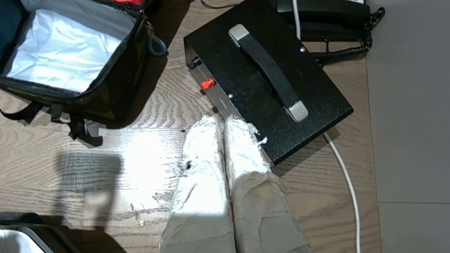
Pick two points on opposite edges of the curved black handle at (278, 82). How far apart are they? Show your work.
Actual size ≈ 20.3 cm
Endpoints: (235, 26), (305, 117)
Apparent size = √((305 - 235)² + (117 - 26)²) = 115 px
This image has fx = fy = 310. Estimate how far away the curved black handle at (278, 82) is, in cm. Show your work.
Depth = focal length × actual size / apparent size = 310 × 20.3 / 115 = 54.7 cm
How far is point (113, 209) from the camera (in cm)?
64.4
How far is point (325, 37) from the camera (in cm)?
67.7
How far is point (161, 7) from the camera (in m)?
0.720
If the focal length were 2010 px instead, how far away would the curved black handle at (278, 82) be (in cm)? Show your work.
Depth = focal length × actual size / apparent size = 2010 × 20.3 / 115 = 354.8 cm
